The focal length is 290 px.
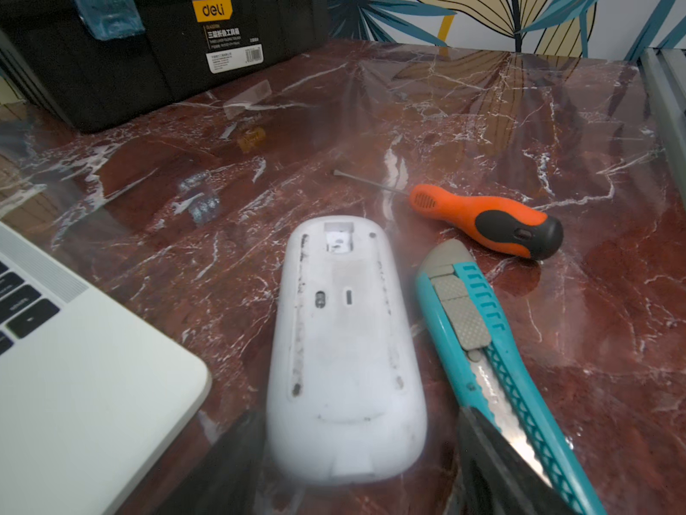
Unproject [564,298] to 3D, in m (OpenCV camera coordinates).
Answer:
(0.110, 0.019, 0.136)

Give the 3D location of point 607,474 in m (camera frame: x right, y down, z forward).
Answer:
(0.089, 0.068, 0.091)

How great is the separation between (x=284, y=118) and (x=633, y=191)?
0.993 feet

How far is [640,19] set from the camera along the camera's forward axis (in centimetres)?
36.9

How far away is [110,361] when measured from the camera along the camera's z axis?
0.13 m

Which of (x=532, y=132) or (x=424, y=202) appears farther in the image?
(x=532, y=132)

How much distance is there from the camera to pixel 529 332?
0.415 feet

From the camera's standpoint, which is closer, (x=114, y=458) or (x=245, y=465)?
(x=245, y=465)

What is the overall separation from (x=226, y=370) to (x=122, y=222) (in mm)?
145

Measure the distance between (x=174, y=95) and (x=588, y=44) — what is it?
0.58 metres

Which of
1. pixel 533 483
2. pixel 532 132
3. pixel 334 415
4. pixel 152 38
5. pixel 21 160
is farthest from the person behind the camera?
pixel 152 38

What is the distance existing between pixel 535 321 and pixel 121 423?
0.570 ft

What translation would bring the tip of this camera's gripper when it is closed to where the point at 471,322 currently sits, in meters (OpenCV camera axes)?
(0.048, -0.025, 0.020)

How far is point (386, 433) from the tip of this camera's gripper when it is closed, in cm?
1.3

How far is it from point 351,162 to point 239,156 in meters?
0.10

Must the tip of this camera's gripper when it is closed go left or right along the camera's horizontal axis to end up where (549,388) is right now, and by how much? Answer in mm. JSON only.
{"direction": "right", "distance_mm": 77}

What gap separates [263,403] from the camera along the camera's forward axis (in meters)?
0.12

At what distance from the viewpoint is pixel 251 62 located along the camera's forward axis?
0.41 m

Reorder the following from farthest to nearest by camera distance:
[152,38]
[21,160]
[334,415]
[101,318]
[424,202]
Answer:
[152,38]
[21,160]
[424,202]
[101,318]
[334,415]

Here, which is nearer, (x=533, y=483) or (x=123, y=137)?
(x=533, y=483)

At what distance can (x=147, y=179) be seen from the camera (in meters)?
0.24

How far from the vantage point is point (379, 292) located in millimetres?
117

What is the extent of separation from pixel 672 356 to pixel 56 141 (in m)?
0.49

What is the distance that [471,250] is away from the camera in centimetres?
16.2

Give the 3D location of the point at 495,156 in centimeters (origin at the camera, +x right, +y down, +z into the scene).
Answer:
(12.5, -7.7, 22.6)

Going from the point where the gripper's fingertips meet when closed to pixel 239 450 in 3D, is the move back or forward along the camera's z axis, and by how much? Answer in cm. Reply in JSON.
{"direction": "back", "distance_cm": 2.0}

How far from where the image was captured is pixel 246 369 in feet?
0.42
